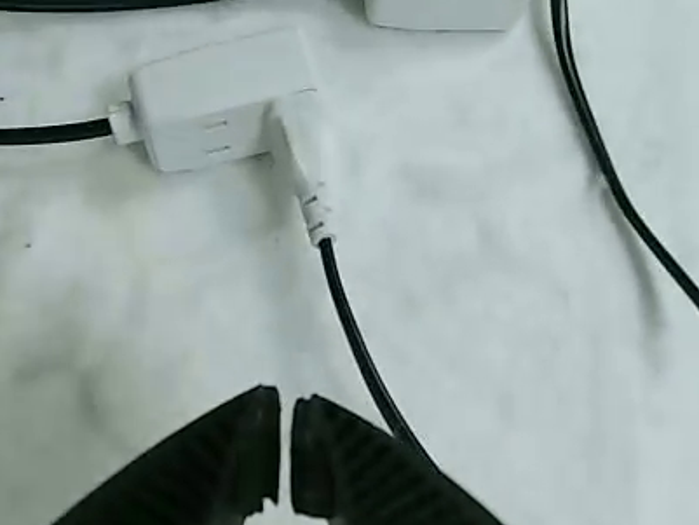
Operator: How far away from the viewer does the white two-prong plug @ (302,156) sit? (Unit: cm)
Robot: Roughly 20.8 centimeters.
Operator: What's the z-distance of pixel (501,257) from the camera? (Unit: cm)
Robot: Maybe 22.7 centimeters.
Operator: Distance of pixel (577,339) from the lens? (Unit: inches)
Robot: 8.7 inches, roughly.
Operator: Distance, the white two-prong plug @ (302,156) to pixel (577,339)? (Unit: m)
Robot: roughly 0.091 meters
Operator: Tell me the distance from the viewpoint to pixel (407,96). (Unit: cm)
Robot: About 24.1 centimeters from the camera.
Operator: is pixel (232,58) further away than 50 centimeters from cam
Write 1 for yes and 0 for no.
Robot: 0
